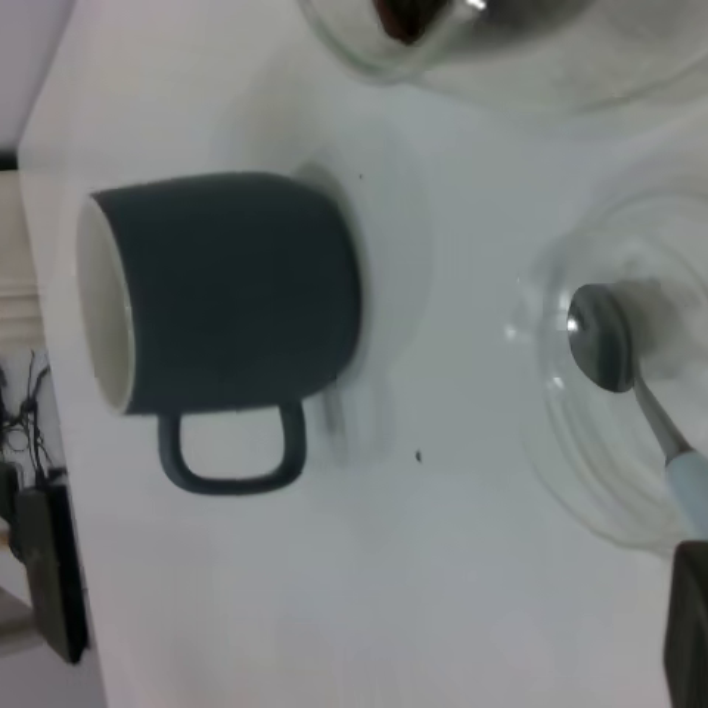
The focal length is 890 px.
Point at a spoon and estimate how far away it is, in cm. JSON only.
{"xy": [599, 335], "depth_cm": 22.1}
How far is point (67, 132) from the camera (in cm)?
67.9
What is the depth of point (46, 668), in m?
2.551
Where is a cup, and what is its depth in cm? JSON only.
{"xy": [220, 279], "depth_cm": 30.3}
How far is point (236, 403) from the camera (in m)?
0.331
